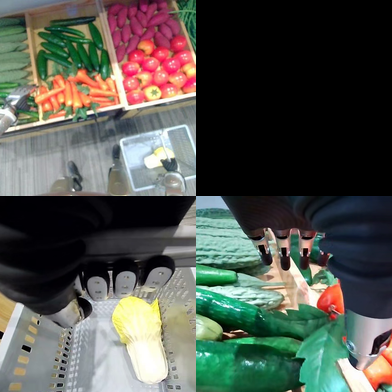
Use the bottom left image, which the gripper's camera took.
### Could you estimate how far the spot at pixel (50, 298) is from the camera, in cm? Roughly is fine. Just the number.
6

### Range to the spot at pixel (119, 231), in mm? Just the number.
71

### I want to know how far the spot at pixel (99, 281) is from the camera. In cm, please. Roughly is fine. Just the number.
8

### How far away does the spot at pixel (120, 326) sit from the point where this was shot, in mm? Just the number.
292

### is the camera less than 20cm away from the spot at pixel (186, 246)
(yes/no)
Yes.

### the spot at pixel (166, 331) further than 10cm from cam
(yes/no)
Yes.

